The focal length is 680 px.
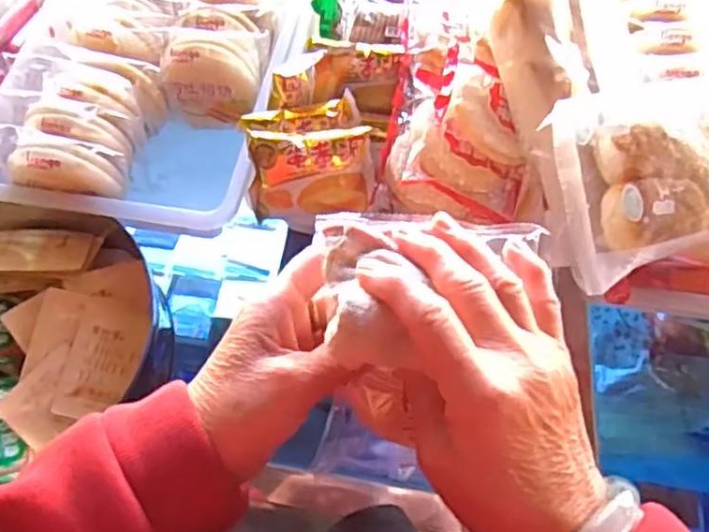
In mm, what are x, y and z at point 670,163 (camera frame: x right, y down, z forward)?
(195, -65, 430)

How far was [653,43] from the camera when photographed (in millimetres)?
579

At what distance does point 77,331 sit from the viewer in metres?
0.502

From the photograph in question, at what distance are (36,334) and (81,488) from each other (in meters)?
0.246

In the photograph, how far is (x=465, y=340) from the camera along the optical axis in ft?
0.942

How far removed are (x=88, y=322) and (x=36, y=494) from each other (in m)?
0.238

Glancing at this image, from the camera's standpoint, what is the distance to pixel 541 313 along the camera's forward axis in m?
0.324

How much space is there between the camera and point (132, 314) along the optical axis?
52.5cm

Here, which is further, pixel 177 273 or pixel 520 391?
pixel 177 273

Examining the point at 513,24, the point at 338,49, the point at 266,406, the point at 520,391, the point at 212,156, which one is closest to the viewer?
the point at 520,391

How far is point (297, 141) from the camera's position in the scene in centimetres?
48.4

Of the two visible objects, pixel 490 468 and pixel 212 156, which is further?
pixel 212 156

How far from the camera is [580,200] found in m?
0.414

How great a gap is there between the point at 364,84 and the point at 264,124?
0.100m

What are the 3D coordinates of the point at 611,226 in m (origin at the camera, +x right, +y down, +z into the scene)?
(0.154, -0.026, 0.423)

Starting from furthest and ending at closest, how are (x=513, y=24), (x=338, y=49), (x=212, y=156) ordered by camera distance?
(x=212, y=156), (x=338, y=49), (x=513, y=24)

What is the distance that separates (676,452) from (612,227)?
0.399 metres

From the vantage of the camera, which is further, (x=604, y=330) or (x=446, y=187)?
(x=604, y=330)

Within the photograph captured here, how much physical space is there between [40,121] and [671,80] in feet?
1.680

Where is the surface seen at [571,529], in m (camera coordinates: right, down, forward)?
(0.083, 0.100, 0.286)

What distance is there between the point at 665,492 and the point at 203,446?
0.791m

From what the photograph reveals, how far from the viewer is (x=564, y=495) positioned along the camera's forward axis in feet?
0.948

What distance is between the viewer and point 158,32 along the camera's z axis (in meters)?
0.587
